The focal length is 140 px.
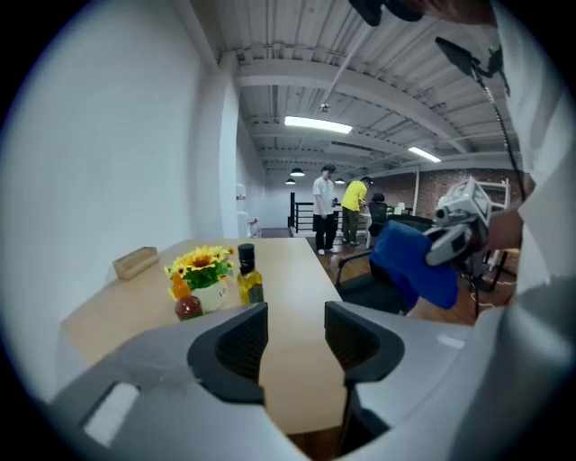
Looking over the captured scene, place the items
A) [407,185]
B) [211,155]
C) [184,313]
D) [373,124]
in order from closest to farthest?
[184,313] → [211,155] → [373,124] → [407,185]

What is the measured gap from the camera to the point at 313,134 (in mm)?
2997

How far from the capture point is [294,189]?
17.358 ft

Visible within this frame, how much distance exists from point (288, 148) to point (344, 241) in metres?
3.835

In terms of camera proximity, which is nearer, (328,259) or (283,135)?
(328,259)

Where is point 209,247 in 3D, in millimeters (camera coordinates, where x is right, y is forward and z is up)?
(-553, 844, -106)

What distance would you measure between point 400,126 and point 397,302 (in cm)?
376.1

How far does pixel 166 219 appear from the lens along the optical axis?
77.8cm

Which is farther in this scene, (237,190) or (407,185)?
(407,185)

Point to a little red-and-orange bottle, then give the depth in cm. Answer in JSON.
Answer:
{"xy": [186, 304], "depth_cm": 21.0}

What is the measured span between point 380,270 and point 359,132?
3713 mm

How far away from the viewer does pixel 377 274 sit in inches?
39.59

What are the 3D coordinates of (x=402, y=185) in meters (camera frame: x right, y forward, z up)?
(4.192, 4.083, 1.708)

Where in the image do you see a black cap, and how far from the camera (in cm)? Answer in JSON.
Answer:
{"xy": [247, 257], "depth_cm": 26.4}

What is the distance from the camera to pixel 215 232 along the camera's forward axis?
4.201 feet

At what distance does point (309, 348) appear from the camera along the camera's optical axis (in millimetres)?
250

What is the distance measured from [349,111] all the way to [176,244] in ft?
11.599

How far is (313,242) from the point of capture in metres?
3.354

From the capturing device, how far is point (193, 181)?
1.086m
